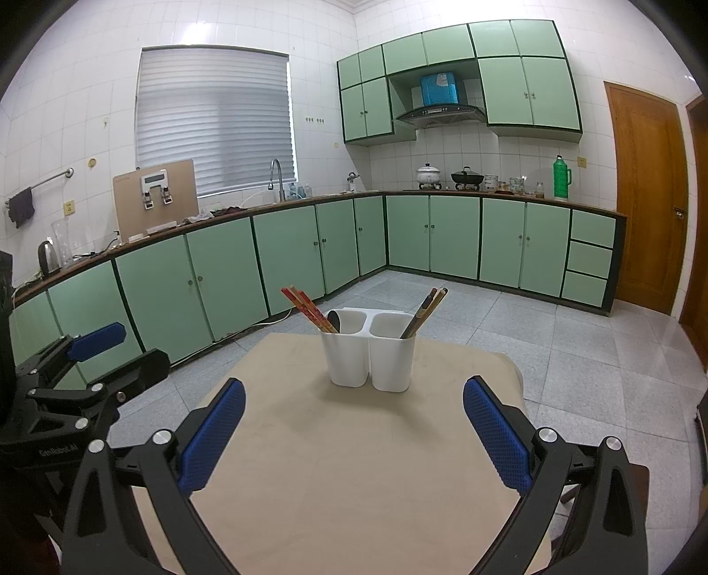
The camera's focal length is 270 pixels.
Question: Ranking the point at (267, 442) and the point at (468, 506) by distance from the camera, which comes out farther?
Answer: point at (267, 442)

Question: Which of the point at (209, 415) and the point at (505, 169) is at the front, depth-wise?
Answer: point at (209, 415)

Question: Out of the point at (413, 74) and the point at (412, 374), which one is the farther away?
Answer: point at (413, 74)

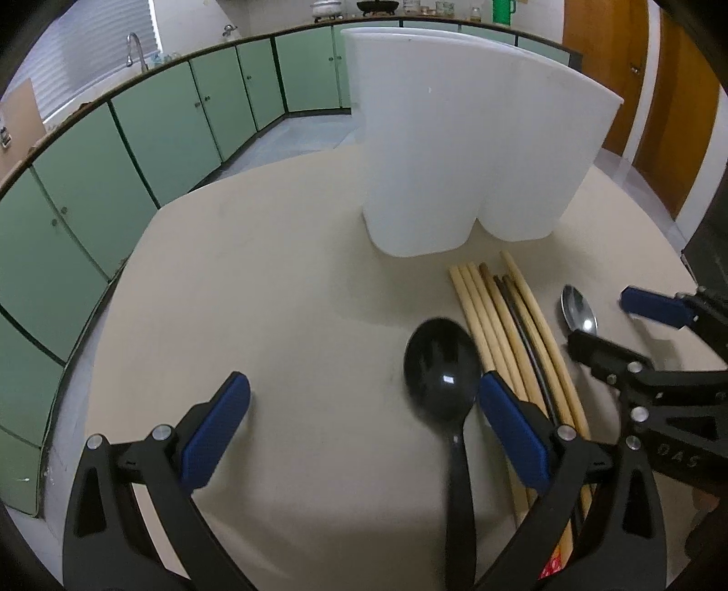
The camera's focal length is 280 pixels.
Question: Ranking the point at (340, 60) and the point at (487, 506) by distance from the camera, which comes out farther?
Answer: point at (340, 60)

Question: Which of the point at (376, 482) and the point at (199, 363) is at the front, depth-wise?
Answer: point at (376, 482)

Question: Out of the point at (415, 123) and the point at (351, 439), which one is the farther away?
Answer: point at (351, 439)

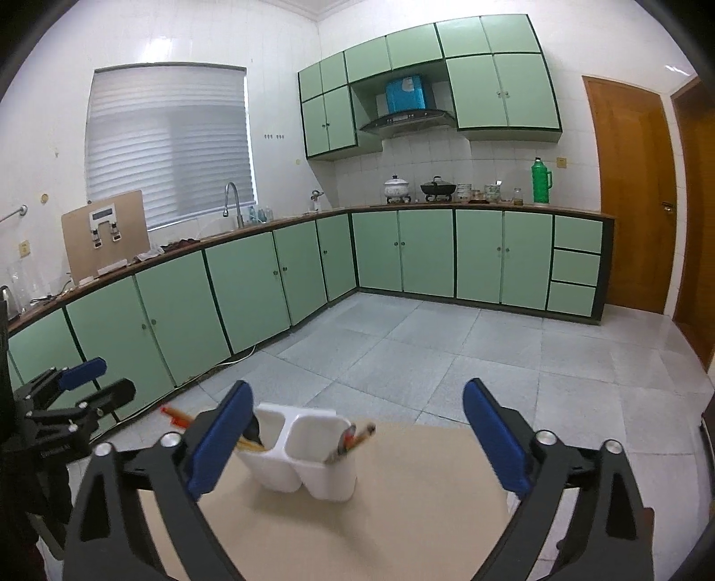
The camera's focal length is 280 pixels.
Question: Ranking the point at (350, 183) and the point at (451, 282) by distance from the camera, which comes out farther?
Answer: point at (350, 183)

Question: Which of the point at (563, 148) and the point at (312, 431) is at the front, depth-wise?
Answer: point at (312, 431)

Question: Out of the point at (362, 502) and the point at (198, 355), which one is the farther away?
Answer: point at (198, 355)

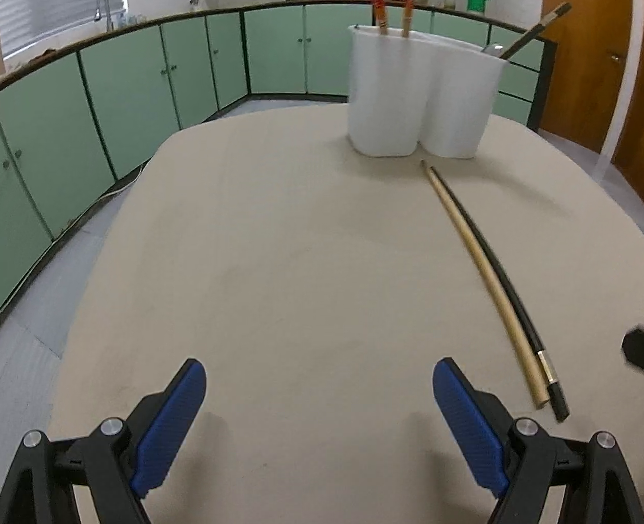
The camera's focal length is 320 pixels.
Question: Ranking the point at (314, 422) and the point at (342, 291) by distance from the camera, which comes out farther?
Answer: point at (342, 291)

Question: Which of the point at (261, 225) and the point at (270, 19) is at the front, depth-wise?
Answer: point at (261, 225)

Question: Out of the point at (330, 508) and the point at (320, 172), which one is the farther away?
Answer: point at (320, 172)

